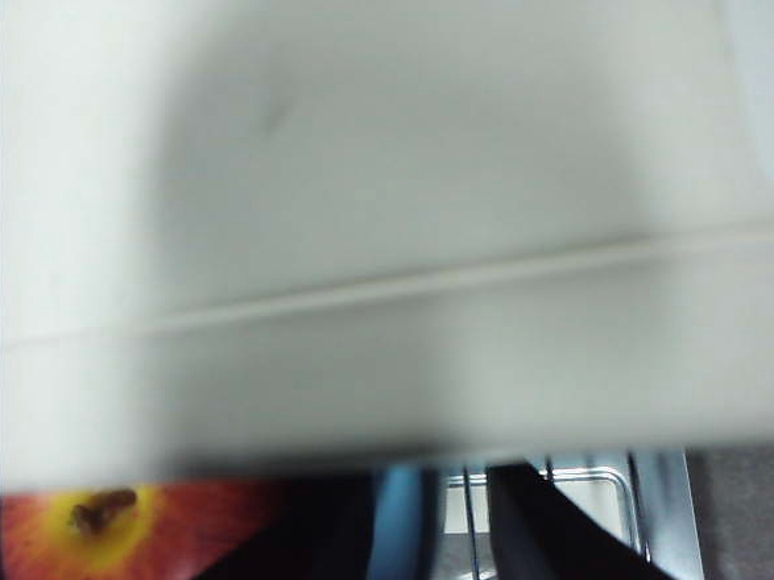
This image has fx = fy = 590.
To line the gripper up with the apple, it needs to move 6 cm left.
